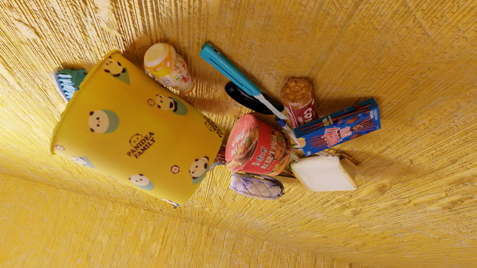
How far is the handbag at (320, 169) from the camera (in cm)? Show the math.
Edges: (291, 170), (359, 170)
Actual size across the line of sight ~ 17.9 cm
Apparent size = 359 - 291 = 68 px
Focal length ~ 340 px
Distance = focal length * actual size / apparent size = 340 * 17.9 / 68 = 89.5 cm
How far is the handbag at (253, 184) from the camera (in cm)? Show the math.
Edges: (230, 182), (284, 191)
Actual size across the line of sight ~ 17.6 cm
Apparent size = sqrt((284 - 230)**2 + (191 - 182)**2) = 55 px
Distance = focal length * actual size / apparent size = 340 * 17.6 / 55 = 108.8 cm
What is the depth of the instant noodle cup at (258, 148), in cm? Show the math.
Edges: (225, 146), (291, 146)
Actual size across the line of sight ~ 15.2 cm
Apparent size = 291 - 225 = 66 px
Distance = focal length * actual size / apparent size = 340 * 15.2 / 66 = 78.3 cm
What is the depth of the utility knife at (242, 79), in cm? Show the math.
Edges: (202, 47), (287, 119)
Actual size across the line of sight ~ 21.1 cm
Apparent size = sqrt((287 - 202)**2 + (119 - 47)**2) = 111 px
Distance = focal length * actual size / apparent size = 340 * 21.1 / 111 = 64.6 cm
